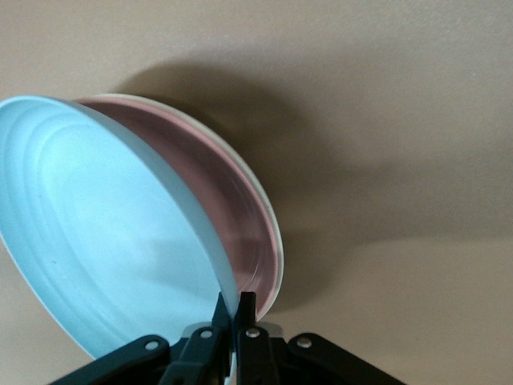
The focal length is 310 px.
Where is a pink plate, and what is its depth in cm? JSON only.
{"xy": [221, 180], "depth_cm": 18.5}
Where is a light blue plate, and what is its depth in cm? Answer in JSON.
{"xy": [107, 234], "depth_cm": 20.6}
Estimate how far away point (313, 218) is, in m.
0.203
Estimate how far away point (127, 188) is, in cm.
17.9
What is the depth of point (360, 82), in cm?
16.0
